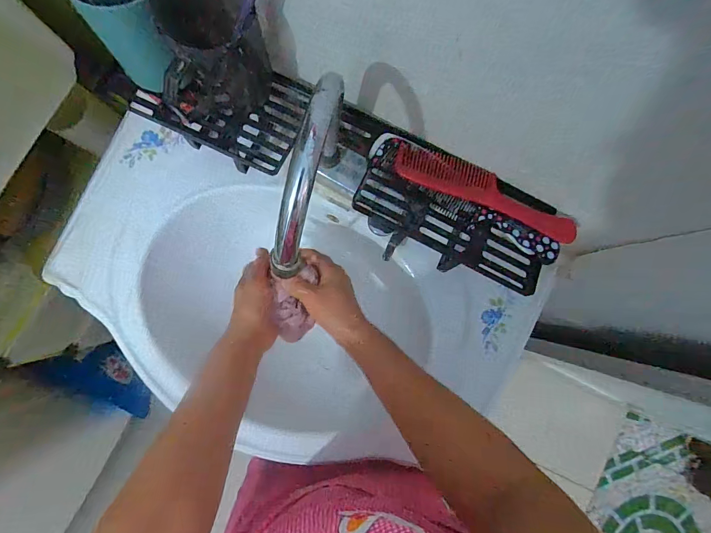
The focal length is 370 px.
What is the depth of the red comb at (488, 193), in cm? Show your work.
Opposite edges: (397, 155), (577, 229)
Actual size ≈ 20.7 cm
Apparent size = √((577 - 397)² + (229 - 155)²) = 195 px
Depth = focal length · actual size / apparent size = 370 · 20.7 / 195 = 39.3 cm
